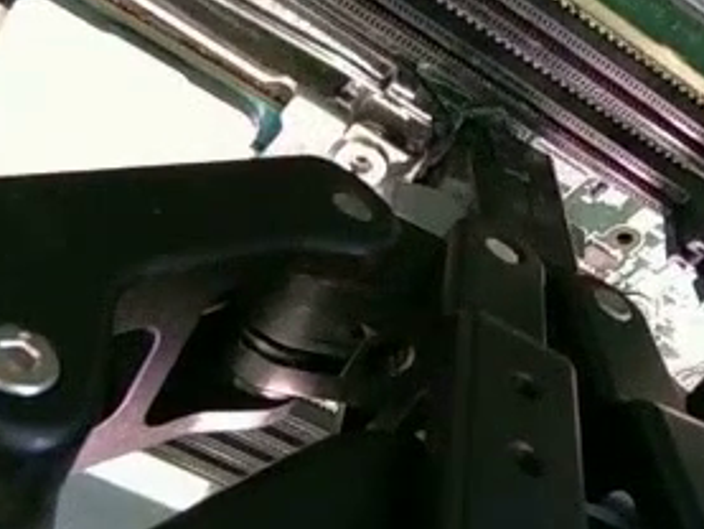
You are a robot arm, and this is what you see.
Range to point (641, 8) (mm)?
Approximately 103 mm
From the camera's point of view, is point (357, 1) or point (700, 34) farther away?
Point (357, 1)
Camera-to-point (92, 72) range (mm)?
Approximately 148 mm
